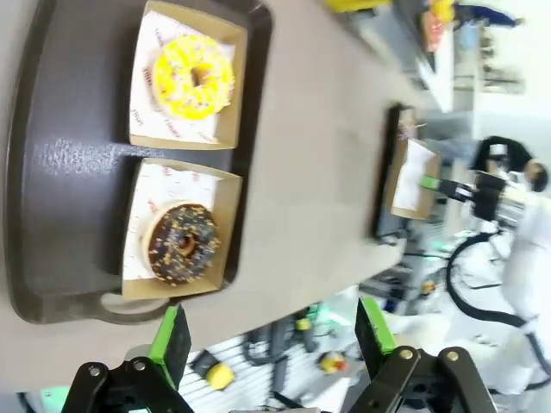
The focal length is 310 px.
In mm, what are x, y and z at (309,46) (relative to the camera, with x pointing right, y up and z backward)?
(56, 269, -475)

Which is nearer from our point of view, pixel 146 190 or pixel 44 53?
pixel 44 53

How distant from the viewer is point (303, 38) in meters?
0.462

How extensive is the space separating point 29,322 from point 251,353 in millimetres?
607

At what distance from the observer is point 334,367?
1.057 metres

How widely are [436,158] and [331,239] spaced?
0.290m

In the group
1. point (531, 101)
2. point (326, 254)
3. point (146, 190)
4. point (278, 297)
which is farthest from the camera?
point (531, 101)

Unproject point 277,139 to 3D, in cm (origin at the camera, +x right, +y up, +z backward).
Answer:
(0.3, 10.1, -46.0)

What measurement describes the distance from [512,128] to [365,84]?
12.849ft

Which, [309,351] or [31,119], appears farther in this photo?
[309,351]

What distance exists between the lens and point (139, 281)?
1.021ft

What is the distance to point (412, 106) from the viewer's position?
90.2cm

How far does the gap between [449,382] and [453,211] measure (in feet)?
9.085

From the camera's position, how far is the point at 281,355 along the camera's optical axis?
2.784 ft

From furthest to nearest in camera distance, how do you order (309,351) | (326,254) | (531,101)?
(531,101), (309,351), (326,254)

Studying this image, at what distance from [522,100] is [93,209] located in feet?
14.743

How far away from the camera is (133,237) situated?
30.0 cm

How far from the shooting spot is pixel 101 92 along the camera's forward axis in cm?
25.7

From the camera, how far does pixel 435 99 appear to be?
1216 mm

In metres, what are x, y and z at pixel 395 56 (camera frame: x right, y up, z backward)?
(0.333, 0.418, -0.756)

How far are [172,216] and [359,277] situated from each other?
23.67 inches

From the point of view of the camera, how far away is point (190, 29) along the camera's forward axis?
30.1cm
